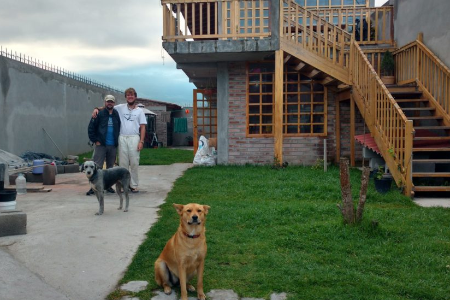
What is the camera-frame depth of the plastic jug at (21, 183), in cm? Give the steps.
Edge pixels: (20, 173), (21, 194)
Physical span across the view ≈ 38.0 cm
Apparent span = √((21 - 20)² + (194 - 173)²) = 21 px
Focal length ≈ 460 px
Distance = focal length × physical span / apparent span = 460 × 38.0 / 21 = 832.4 cm
